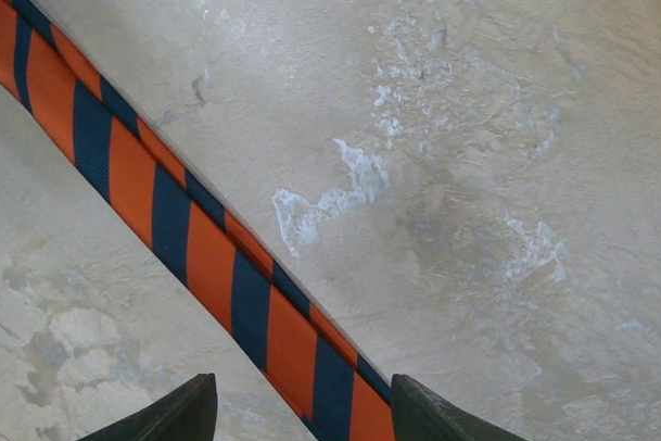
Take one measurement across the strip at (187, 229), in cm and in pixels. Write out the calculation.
Real span ≈ 4.2 cm
Opposite edges: (158, 257), (219, 200)
Apparent span = √((219 - 158)² + (257 - 200)²) = 83 px
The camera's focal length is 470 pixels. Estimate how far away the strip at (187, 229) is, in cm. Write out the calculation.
Distance = focal length × real span / apparent span = 470 × 4.2 / 83 = 23.8 cm
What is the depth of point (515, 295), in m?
0.211
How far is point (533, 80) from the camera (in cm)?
19.5
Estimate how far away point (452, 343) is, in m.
0.221
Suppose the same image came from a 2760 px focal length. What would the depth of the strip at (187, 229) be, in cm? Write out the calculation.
Distance = focal length × real span / apparent span = 2760 × 4.2 / 83 = 139.7 cm
